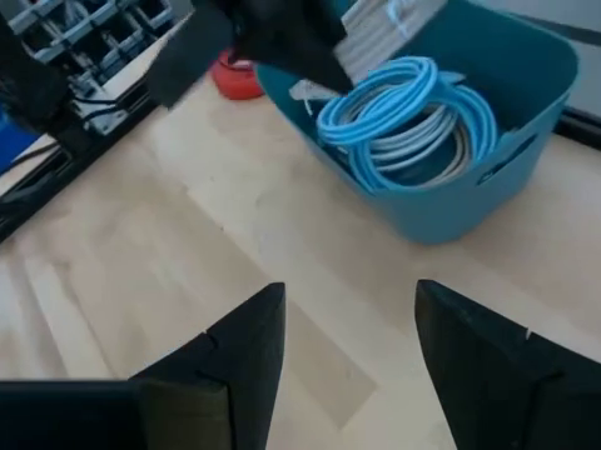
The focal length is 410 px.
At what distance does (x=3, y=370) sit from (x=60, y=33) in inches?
75.35

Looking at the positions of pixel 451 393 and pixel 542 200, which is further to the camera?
pixel 542 200

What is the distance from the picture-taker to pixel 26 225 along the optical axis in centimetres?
63.3

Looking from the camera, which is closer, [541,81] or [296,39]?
[296,39]

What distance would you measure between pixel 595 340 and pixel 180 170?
0.505 meters

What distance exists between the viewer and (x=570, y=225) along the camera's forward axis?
34.4cm

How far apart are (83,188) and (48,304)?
193 mm

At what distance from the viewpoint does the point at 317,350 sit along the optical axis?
0.368 meters

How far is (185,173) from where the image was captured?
0.564 m

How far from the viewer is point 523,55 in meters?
0.338

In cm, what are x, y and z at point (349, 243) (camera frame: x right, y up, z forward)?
(5.1, -1.9, 41.4)

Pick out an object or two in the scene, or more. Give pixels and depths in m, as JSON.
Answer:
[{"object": "beige coil", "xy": [381, 29], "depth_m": 0.238}]

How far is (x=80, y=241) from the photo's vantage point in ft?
1.860

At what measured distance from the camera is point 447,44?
16.08 inches

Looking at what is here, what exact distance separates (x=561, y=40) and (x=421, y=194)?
0.528 feet

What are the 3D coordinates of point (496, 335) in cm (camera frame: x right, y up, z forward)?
(3.5, -2.0, 7.0)

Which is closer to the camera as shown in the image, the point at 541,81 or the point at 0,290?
the point at 541,81

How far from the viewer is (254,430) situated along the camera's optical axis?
2.87 inches
